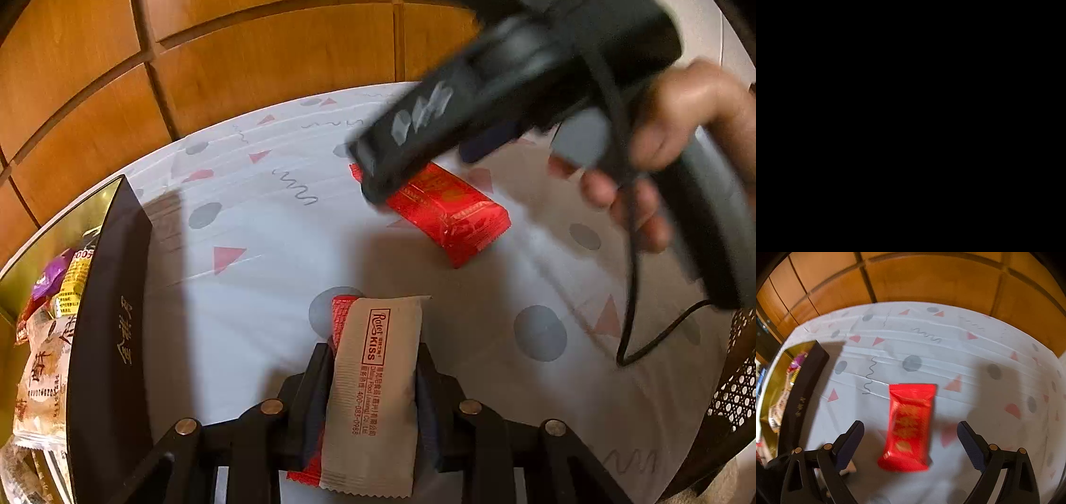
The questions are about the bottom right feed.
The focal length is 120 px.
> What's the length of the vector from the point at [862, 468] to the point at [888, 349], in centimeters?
19.9 centimeters
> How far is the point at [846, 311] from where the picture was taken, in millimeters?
320 millimeters
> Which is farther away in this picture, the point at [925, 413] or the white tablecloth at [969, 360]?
The white tablecloth at [969, 360]
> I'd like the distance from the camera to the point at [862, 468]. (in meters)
0.124 meters
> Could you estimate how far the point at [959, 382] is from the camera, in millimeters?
163 millimeters
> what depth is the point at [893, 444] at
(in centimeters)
12.4 centimeters
